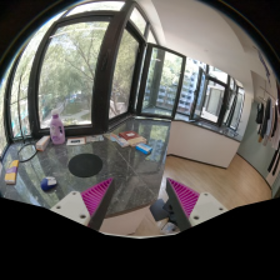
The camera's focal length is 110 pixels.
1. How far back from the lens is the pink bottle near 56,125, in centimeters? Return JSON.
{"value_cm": 61.6}
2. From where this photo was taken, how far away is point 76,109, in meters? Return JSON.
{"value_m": 0.786}
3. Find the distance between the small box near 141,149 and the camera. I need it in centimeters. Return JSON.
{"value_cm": 79.5}
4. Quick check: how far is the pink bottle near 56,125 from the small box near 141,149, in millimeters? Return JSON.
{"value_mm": 665}
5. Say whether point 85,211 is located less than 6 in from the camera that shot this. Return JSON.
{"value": true}
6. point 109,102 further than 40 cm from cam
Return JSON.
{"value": true}
